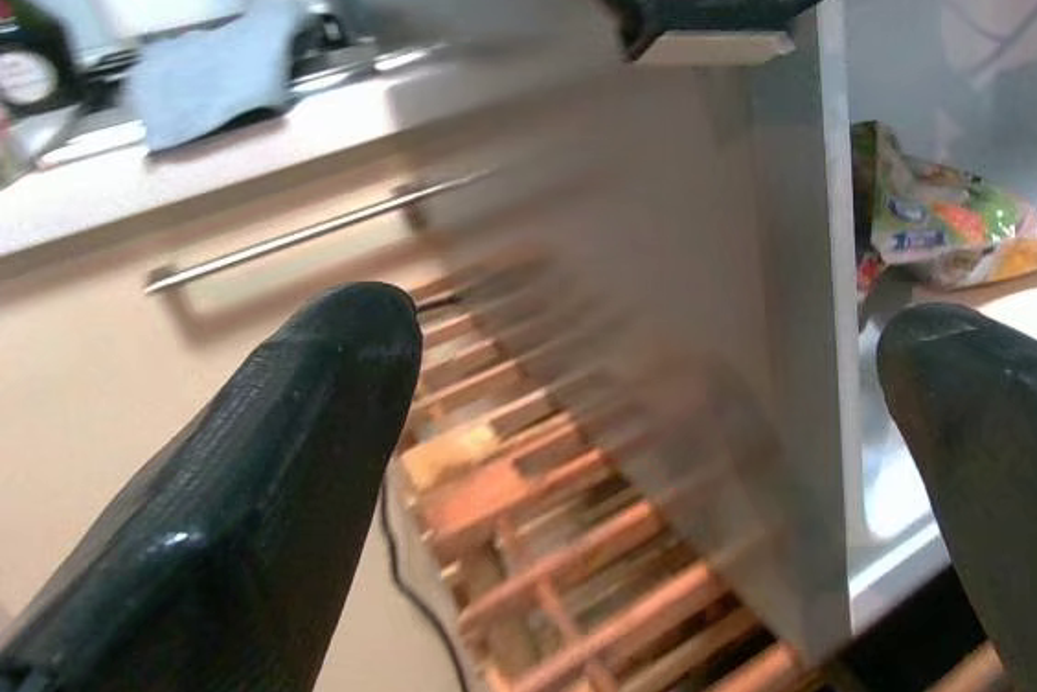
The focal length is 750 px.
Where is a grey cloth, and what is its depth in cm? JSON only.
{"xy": [193, 81], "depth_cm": 52.2}
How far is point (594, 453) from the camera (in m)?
0.40
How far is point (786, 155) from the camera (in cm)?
18.1
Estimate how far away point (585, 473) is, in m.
0.39
